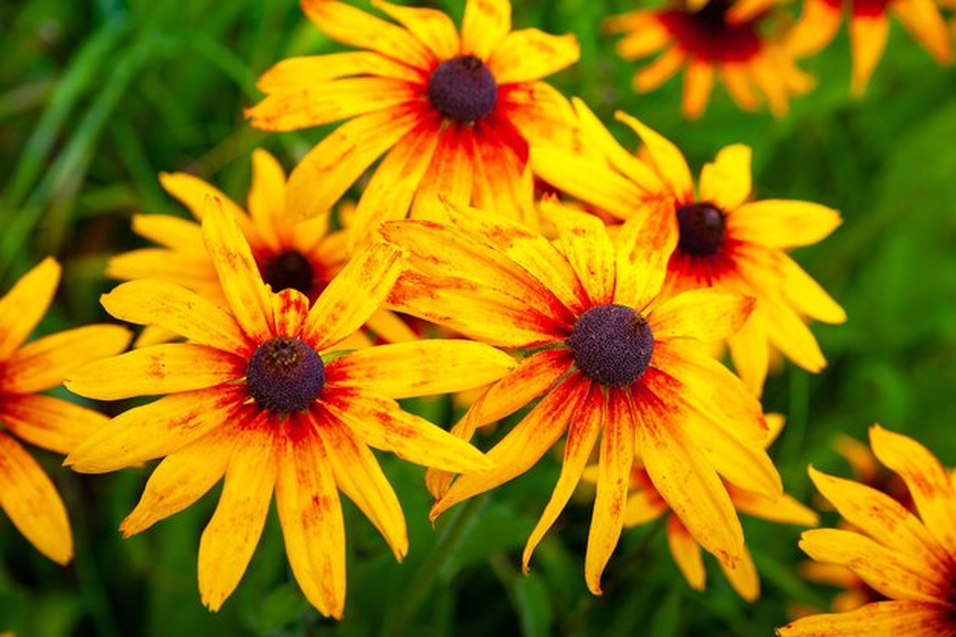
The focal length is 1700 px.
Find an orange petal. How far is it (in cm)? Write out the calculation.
Location: (312, 517)
Edges: (297, 419), (327, 614)
Span in the image = √((327 − 297)² + (614 − 419)²) = 197 px
Real span ≈ 3.9 cm
Depth = focal length × real span / span in the image = 1700 × 3.9 / 197 = 33.7 cm
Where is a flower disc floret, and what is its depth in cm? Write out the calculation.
Location: (611, 344)
Edges: (579, 318), (646, 370)
Span in the image = √((646 − 579)² + (370 − 318)²) = 85 px
Real span ≈ 1.7 cm
Depth = focal length × real span / span in the image = 1700 × 1.7 / 85 = 34.0 cm
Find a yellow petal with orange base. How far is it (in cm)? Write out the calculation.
Location: (240, 512)
Edges: (208, 607), (271, 416)
Span in the image = √((271 − 208)² + (607 − 416)²) = 201 px
Real span ≈ 4.0 cm
Depth = focal length × real span / span in the image = 1700 × 4.0 / 201 = 33.8 cm
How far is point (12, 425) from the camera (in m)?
0.388
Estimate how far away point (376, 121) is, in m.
0.396
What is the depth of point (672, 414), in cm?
35.8
